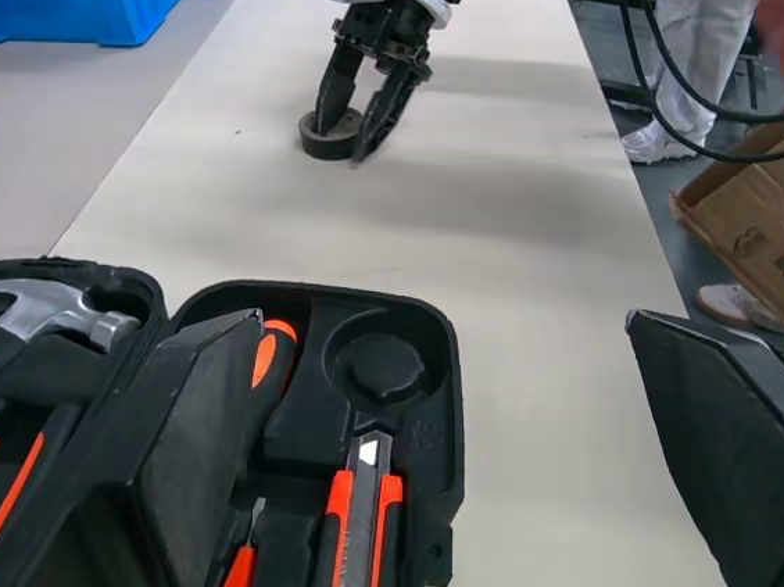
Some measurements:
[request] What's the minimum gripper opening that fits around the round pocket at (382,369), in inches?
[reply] About 2.2 in
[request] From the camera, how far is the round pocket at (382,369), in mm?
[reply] About 252 mm
